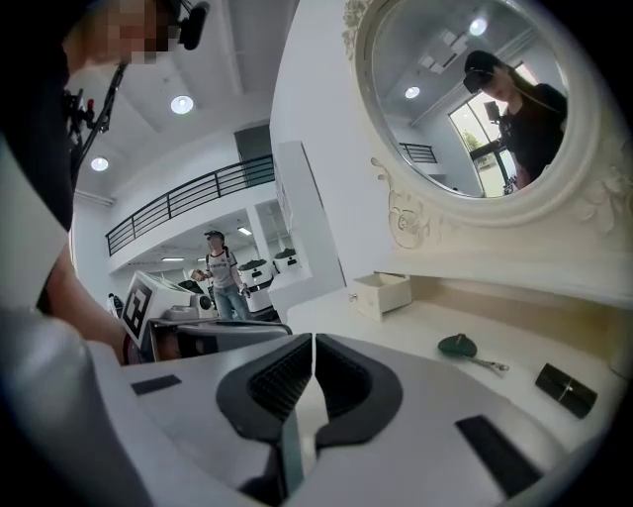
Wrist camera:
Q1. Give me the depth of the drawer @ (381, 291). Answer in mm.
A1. 295 mm.

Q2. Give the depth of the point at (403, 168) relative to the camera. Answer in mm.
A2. 320 mm.

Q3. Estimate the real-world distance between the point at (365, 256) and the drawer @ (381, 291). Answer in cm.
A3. 49.1 cm.

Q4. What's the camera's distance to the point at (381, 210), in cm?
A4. 52.9 cm.

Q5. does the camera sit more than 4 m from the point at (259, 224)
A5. No.

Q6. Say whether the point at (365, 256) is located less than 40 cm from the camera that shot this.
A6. No.

